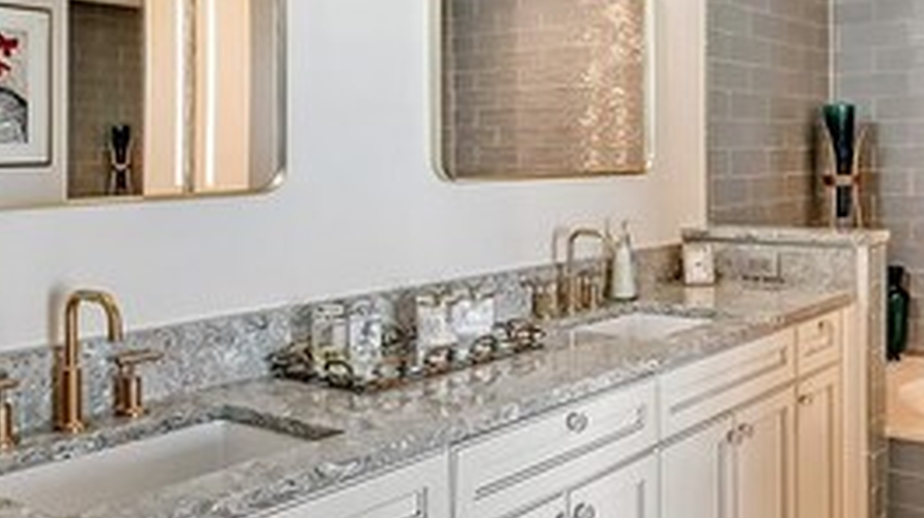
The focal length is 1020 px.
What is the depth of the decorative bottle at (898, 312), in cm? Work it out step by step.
Edges: (898, 264), (898, 361)
Actual size ≈ 39.0 cm
Apparent size = 361 - 264 = 97 px
Distance = focal length * actual size / apparent size = 1020 * 39.0 / 97 = 410.1 cm
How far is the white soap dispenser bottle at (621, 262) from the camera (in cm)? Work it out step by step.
Edges: (623, 222), (623, 302)
Actual size ≈ 23.3 cm
Apparent size = 302 - 222 = 80 px
Distance = focal length * actual size / apparent size = 1020 * 23.3 / 80 = 297.1 cm
